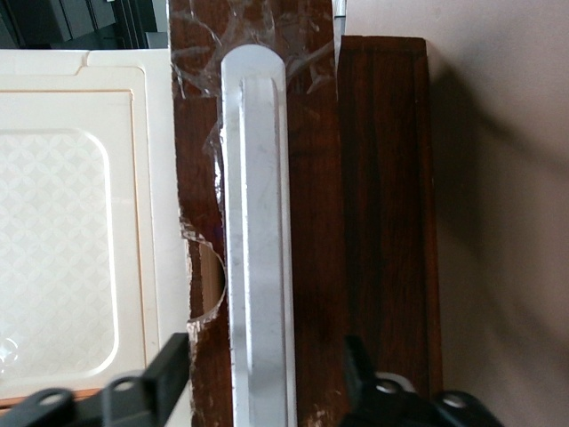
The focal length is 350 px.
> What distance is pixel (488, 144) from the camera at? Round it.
Approx. 22 centimeters.
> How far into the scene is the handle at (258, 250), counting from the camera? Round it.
Approx. 13 centimeters.
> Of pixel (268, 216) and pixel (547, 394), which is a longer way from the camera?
Pixel (547, 394).
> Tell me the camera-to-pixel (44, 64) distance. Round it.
Approx. 28 centimeters.
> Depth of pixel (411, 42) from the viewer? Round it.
Approx. 29 centimeters.
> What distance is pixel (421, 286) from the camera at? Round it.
Approx. 30 centimeters.
